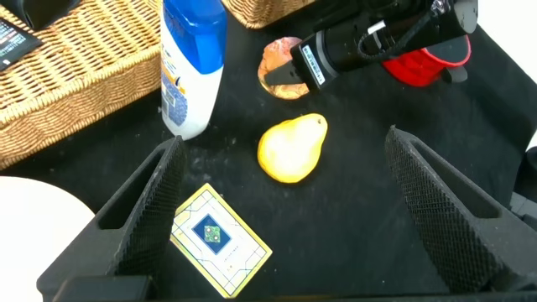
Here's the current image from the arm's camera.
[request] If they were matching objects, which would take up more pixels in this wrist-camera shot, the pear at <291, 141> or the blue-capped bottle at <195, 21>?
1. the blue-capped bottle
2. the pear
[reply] 1
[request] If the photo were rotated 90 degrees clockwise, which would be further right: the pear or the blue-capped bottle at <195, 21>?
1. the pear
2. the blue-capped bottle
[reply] 2
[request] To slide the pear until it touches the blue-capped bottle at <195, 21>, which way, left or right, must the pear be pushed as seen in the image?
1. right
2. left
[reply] 2
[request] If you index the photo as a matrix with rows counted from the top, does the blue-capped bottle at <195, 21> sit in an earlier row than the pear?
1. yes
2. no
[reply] 1
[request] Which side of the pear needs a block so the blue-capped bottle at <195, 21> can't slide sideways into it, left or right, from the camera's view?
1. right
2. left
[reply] 2
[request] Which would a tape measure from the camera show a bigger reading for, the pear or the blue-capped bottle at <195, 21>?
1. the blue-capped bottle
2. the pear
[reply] 2
